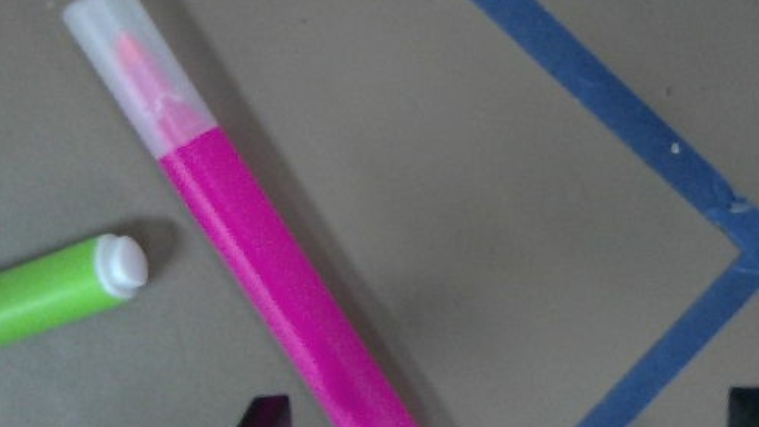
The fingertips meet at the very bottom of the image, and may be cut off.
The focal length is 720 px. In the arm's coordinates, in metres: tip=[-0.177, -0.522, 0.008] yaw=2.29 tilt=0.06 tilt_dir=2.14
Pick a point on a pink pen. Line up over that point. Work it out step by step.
Pink pen: at (107, 20)
Spot straight below the gripper: (500, 391)
Gap right in the picture ≈ -0.080 m
Gap up in the picture ≈ 0.088 m
Picture right, in the arm's axes = (cos(yaw), sin(yaw)) = (cos(2.29), sin(2.29)) = (-0.659, 0.752)
Picture up, in the arm's axes = (-sin(yaw), cos(yaw)) = (-0.752, -0.659)
Move = gap right * picture right + gap up * picture up = -0.080 * (-0.659, 0.752) + 0.088 * (-0.752, -0.659) = (-0.013, -0.118) m
Goal = tip + move = (-0.177, -0.522) + (-0.013, -0.118) = (-0.190, -0.640) m
Distance to move = sqrt((-0.013)^2 + (-0.118)^2) = 0.119 m
Lined up to begin with (within 0.02 m)? 0.119 >= 0.02, so no
